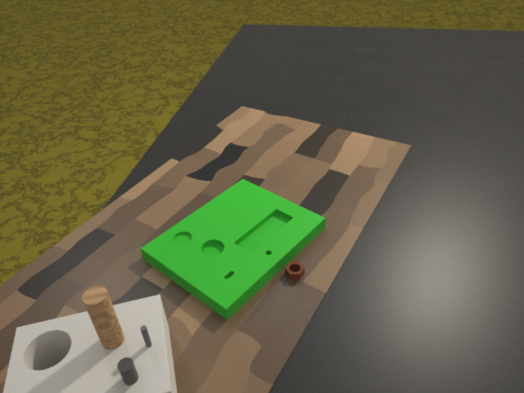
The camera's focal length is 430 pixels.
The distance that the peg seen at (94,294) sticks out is 0.050 metres.
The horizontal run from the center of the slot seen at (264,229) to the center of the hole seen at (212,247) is 0.057 metres.
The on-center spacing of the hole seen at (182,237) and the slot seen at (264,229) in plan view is 0.084 metres.
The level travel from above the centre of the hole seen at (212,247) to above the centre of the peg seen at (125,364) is 0.156 metres.
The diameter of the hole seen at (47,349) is 0.032 metres.
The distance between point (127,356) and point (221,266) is 0.126 metres.
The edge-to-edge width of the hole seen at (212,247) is 0.023 metres.
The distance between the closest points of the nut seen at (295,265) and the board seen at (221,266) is 0.005 metres.
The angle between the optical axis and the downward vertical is 53°.
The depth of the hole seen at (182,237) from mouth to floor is 0.003 metres.
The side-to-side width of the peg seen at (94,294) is 0.016 metres.
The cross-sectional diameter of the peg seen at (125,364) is 0.010 metres.
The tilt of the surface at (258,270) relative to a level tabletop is 0°.
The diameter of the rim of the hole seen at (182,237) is 0.019 metres.
